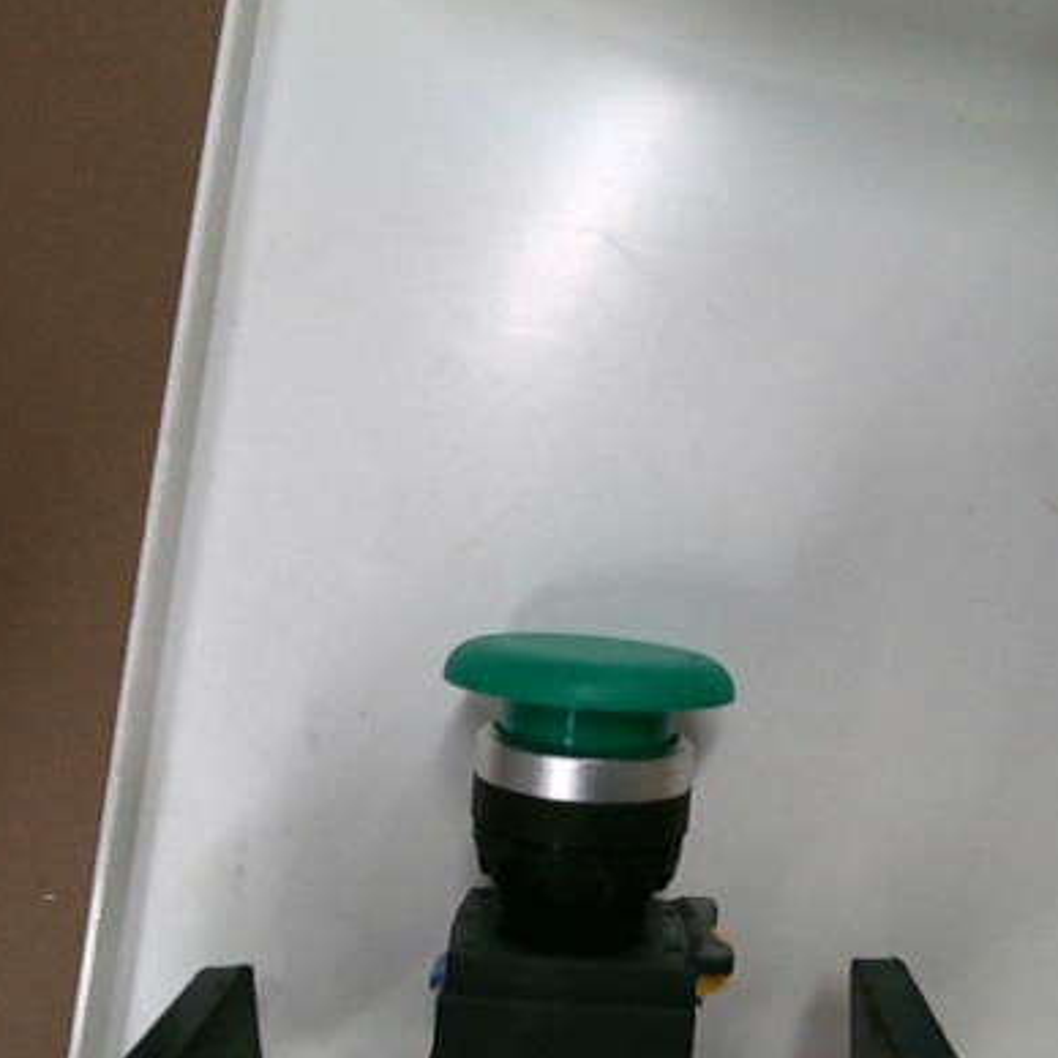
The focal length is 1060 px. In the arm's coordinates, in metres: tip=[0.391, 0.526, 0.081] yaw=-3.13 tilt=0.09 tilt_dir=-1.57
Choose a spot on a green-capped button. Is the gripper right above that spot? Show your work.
Green-capped button: pixel (584, 696)
Where the gripper would land: (555, 991)
Gap right in the image ~ 0.007 m
Gap up in the image ~ 0.049 m
Image right, in the arm's axes = (cos(yaw), sin(yaw)) = (cos(-3.13), sin(-3.13)) = (-1.000, -0.012)
Image up, in the arm's axes = (-sin(yaw), cos(yaw)) = (0.012, -1.000)
Move = gap right * image right + gap up * image up = 0.007 * (-1.000, -0.012) + 0.049 * (0.012, -1.000) = (-0.006, -0.049) m
Target = tip + move = (0.391, 0.526) + (-0.006, -0.049) = (0.385, 0.477) m
Length of the move = sqrt((-0.006)**2 + (-0.049)**2) = 0.049 m
Lined up (within 0.02 m)? 0.049 >= 0.02, so no
